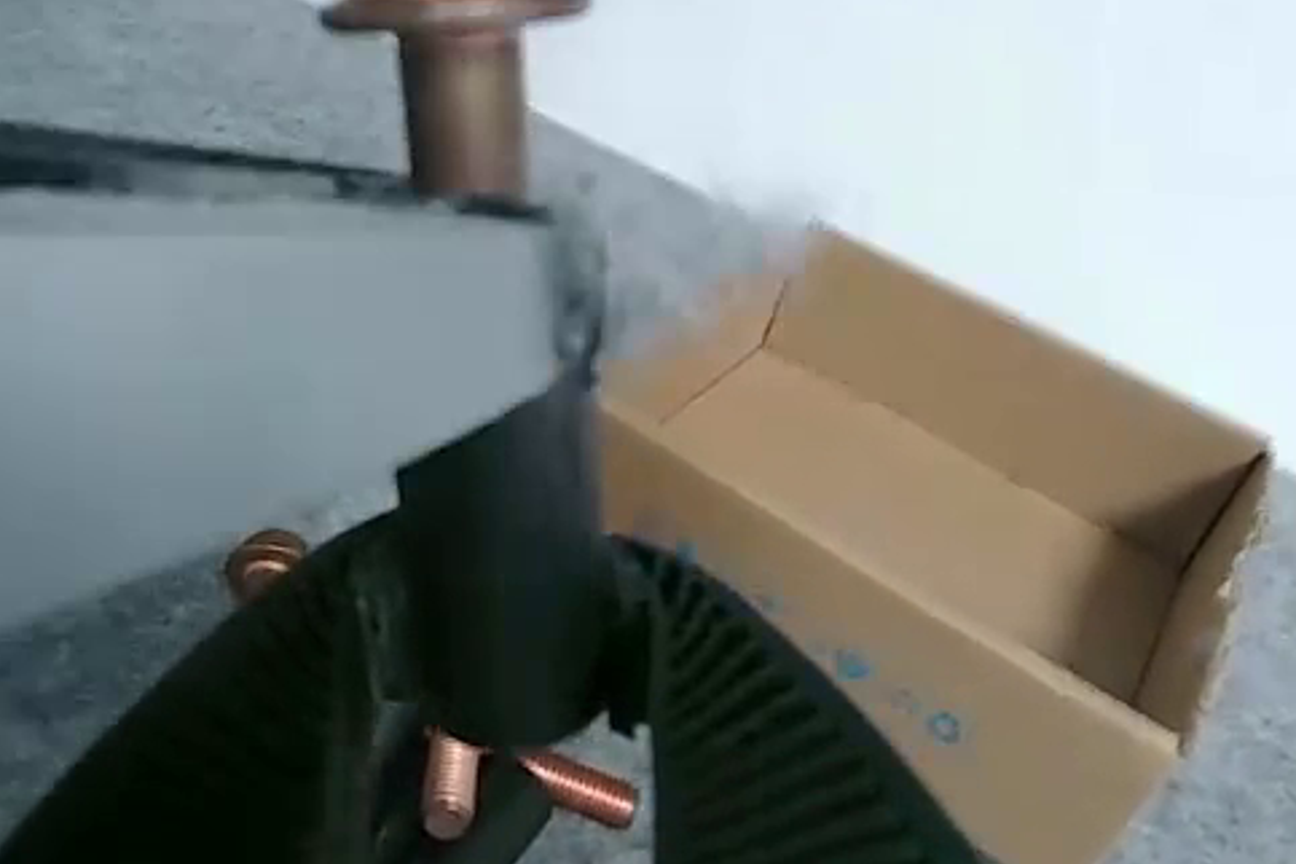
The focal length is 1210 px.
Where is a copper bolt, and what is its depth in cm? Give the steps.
Location: (580, 787)
Edges: (521, 763), (635, 811)
Span in the image = sqrt((635 - 521)^2 + (811 - 763)^2) = 124 px
Real span ≈ 2.5 cm
Distance from the camera = focal length * real span / span in the image = 1210 * 2.5 / 124 = 24.4 cm
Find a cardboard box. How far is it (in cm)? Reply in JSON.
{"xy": [980, 519], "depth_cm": 36.1}
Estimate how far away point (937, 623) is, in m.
0.24
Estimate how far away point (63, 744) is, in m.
0.24
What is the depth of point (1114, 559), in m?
0.36
